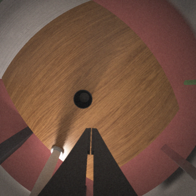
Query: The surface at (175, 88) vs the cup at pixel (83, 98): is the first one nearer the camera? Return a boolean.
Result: False
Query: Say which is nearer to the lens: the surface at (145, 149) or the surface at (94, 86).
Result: The surface at (94, 86)
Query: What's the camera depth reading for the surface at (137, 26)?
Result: 1128 millimetres
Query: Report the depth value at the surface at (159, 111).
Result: 519 millimetres
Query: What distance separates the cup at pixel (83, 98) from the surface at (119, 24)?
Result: 552 millimetres
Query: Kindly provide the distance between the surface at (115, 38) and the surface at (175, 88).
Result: 1689 millimetres
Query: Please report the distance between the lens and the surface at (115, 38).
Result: 452 millimetres
